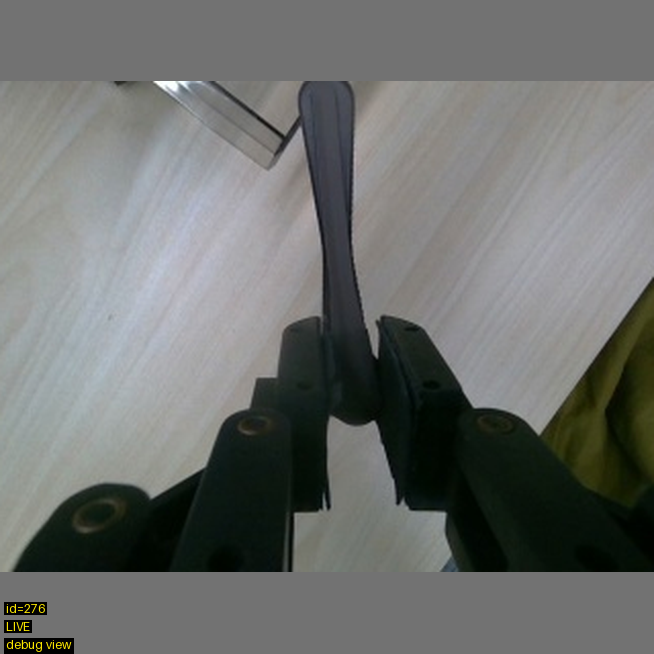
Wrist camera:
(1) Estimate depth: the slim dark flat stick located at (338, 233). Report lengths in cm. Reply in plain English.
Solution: 8.9 centimeters from the camera.
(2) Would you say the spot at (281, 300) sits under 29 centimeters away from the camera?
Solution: Yes
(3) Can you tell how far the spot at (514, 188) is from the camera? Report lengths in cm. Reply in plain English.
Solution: About 21.5 centimeters.
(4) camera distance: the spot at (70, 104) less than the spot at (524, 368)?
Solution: Yes
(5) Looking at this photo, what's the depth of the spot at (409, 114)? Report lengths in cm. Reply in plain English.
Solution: Depth: 20.2 centimeters.
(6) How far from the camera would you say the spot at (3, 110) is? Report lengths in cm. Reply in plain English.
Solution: 17.4 centimeters or so.
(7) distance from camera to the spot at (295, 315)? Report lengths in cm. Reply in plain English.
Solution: 20.7 centimeters or so.
